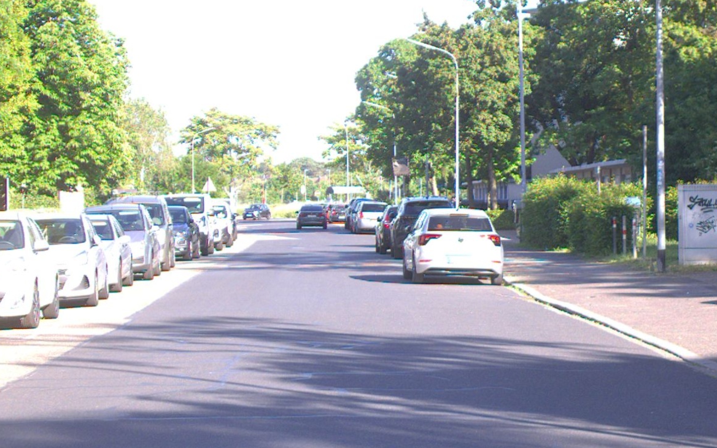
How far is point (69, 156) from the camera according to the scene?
69.4 metres

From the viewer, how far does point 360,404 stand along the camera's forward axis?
15643 mm

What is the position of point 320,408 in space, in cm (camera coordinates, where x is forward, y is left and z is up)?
(1544, 28, -135)

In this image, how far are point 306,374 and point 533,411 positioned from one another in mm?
3503

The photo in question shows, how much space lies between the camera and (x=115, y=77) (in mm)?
68880

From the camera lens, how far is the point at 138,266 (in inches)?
1491

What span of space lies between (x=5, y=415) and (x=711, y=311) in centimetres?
1498

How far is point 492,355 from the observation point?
2071cm

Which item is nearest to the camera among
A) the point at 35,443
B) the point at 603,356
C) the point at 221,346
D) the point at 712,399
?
the point at 35,443

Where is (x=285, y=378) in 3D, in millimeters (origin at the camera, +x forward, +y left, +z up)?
(18109, 630, -1320)

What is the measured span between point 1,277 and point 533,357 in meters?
6.05

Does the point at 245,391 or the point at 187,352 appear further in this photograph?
the point at 187,352

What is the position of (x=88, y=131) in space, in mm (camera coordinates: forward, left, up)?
(70305, 9047, 3087)

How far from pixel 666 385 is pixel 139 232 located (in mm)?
22582

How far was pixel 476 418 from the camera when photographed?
47.9 feet

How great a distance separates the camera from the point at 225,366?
19.5 meters

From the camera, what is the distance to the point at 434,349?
70.1 ft

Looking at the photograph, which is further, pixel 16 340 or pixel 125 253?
pixel 125 253

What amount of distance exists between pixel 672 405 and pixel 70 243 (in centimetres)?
1551

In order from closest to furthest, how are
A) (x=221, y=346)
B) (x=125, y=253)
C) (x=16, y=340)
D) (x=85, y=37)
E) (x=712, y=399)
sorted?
(x=712, y=399) < (x=221, y=346) < (x=16, y=340) < (x=125, y=253) < (x=85, y=37)

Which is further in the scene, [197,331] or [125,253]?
[125,253]

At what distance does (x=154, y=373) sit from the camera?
1879 cm

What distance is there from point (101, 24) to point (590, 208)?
22.1 metres
